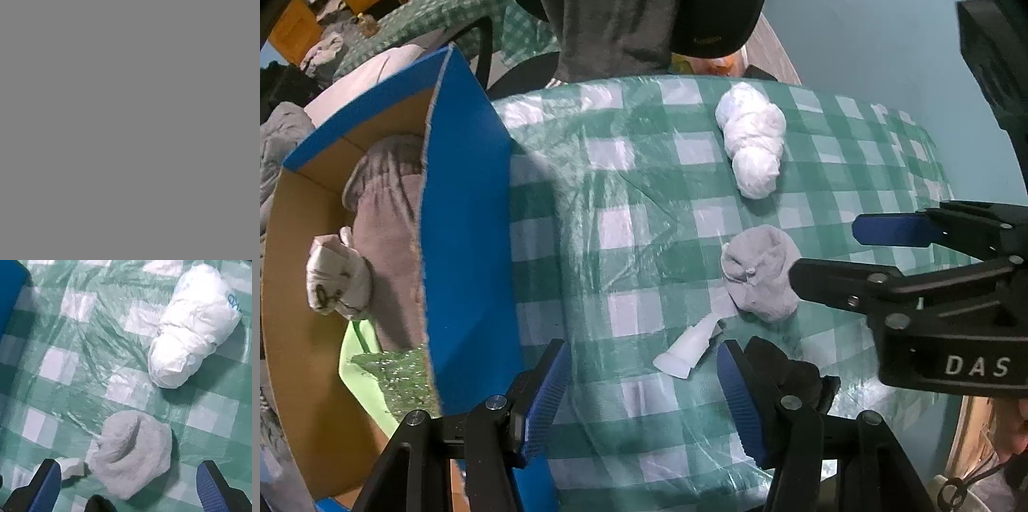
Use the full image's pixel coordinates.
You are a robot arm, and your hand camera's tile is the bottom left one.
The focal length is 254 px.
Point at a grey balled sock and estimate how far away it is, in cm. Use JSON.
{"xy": [132, 453], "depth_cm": 16.1}
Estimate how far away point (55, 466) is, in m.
0.111
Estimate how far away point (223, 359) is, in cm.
18.8
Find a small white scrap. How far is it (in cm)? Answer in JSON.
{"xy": [69, 465], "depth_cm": 19.8}
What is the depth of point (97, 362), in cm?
21.4
